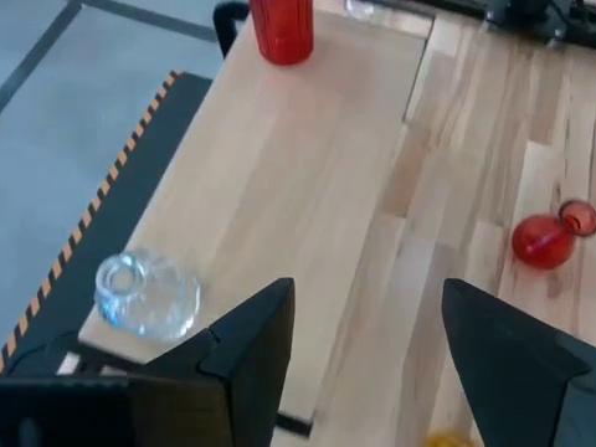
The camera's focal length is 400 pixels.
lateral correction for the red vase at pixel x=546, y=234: Right.
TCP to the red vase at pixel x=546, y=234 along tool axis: 324 mm.
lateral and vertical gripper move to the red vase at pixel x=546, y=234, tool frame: Right: 223 mm, down: 105 mm.
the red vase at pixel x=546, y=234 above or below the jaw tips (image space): Above.
